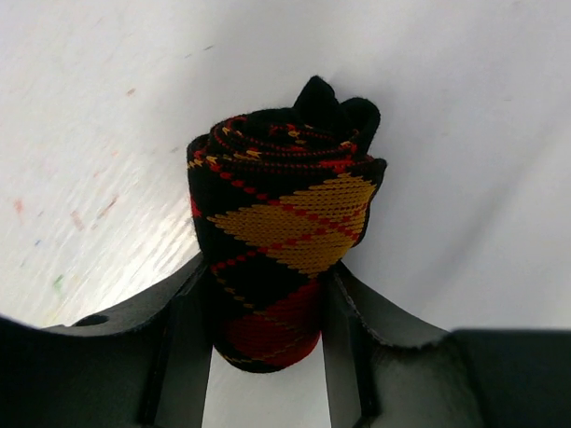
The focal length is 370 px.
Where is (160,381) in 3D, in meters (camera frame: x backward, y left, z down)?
(-0.077, 0.027, 0.036)

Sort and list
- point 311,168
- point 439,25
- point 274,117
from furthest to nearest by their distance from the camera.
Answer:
1. point 439,25
2. point 274,117
3. point 311,168

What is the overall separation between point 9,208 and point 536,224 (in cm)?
24.0

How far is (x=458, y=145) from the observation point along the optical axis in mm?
161

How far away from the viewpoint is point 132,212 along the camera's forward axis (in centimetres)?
16.5

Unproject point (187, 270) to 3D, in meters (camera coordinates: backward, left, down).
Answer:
(-0.114, 0.031, 0.018)

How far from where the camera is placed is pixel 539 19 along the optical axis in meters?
0.156

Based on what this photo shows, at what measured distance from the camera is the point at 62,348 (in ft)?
0.147

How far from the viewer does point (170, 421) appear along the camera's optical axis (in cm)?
8.5

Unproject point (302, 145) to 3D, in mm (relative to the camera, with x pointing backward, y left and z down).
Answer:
(-109, -5, -20)

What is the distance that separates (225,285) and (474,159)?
0.123 m

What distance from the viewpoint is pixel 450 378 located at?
0.127 feet

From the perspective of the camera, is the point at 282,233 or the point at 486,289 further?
the point at 486,289

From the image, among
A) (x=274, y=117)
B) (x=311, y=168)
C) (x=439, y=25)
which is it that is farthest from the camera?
(x=439, y=25)

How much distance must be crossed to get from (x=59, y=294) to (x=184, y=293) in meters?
0.109

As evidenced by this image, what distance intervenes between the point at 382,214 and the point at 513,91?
78 millimetres

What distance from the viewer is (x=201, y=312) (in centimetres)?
11.1

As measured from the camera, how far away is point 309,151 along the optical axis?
102mm

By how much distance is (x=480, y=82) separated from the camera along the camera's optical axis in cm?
15.9

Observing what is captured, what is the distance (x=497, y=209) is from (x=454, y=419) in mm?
150

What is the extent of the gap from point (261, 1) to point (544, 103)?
13.2cm

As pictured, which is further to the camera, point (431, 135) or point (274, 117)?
point (431, 135)

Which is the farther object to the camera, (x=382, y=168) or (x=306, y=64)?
(x=306, y=64)
